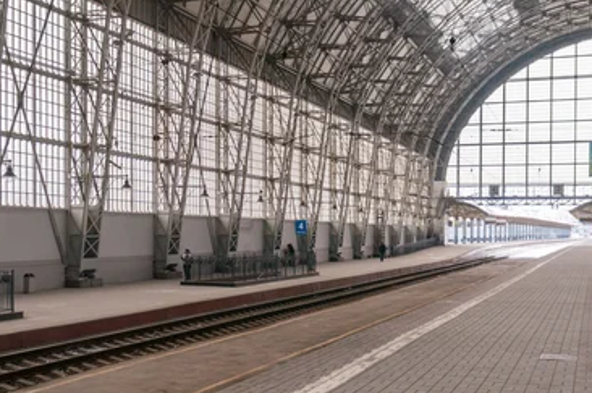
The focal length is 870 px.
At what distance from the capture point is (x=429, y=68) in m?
71.5

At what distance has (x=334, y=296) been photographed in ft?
106

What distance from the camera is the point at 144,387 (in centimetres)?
1350

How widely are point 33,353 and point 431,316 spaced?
10574 mm

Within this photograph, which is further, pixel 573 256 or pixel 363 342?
pixel 573 256

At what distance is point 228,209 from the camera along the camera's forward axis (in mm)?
46702

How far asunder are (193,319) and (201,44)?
22342 millimetres

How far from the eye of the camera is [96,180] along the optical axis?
1458 inches

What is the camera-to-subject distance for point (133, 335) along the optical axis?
21.0m

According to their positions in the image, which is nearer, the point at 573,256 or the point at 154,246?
the point at 154,246

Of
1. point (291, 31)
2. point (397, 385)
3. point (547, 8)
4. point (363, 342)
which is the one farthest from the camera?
point (547, 8)

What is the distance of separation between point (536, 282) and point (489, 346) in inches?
867

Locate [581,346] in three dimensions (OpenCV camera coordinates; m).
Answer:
(5.47, 2.88, 16.68)

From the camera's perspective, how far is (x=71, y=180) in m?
35.1

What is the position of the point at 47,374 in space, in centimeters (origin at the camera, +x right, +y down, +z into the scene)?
(-431, 308, 1554)

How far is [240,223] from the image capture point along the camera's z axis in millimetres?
48196

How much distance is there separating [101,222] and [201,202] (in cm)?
1054

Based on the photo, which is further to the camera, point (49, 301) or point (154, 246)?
point (154, 246)

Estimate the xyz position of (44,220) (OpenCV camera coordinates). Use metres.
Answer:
(-9.50, 0.90, 33.50)

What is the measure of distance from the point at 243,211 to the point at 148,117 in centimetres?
1142

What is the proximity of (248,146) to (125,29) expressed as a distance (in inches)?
411

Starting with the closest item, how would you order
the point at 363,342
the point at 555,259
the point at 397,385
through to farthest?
the point at 397,385 < the point at 363,342 < the point at 555,259

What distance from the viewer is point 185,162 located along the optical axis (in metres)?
43.0
